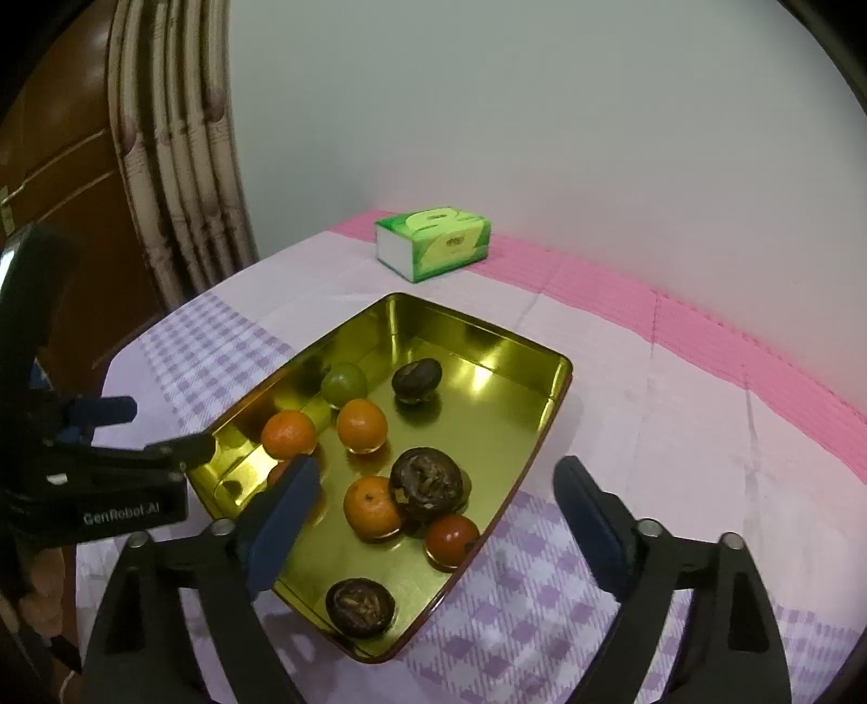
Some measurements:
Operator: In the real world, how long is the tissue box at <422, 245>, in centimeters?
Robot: 16.2 cm.
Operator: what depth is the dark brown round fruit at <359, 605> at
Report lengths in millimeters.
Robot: 136 mm.
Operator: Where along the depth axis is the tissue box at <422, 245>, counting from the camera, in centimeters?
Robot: 38.8 cm.
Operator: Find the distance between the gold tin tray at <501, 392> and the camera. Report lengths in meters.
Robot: 0.276 m.
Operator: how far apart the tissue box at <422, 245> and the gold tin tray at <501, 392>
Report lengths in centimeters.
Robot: 21.4 cm.
